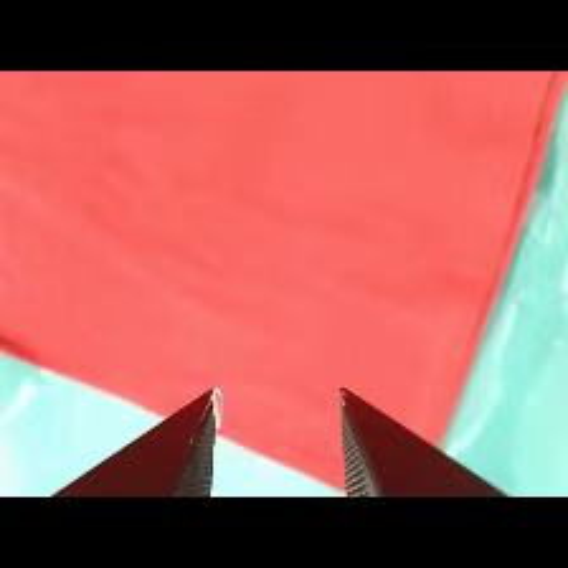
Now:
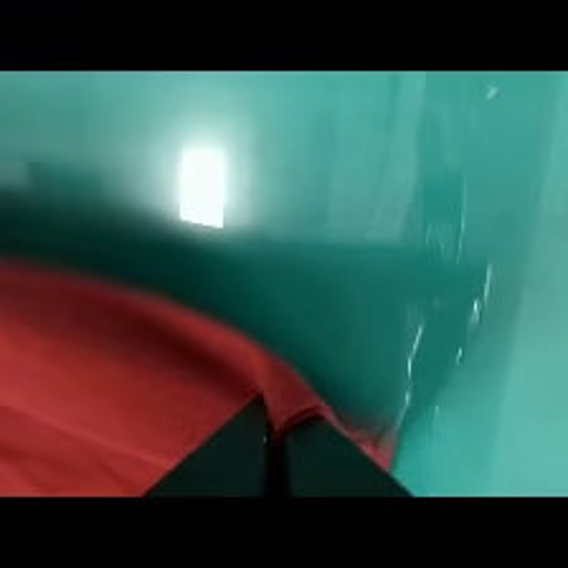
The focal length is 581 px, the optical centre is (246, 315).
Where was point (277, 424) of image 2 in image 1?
on the gripper
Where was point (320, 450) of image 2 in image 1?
on the gripper
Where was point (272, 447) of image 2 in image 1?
on the gripper
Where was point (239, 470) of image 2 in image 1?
on the gripper
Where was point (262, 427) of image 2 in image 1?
on the gripper
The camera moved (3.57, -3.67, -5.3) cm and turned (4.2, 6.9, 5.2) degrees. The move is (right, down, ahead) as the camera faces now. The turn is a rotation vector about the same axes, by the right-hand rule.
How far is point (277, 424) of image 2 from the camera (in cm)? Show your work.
Same point in image 1: it moves with the camera, so can't triangulate
Depth ~ 14.2 cm
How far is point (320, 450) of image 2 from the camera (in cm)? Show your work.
Same point in image 1: it moves with the camera, so can't triangulate
Depth ~ 12.4 cm
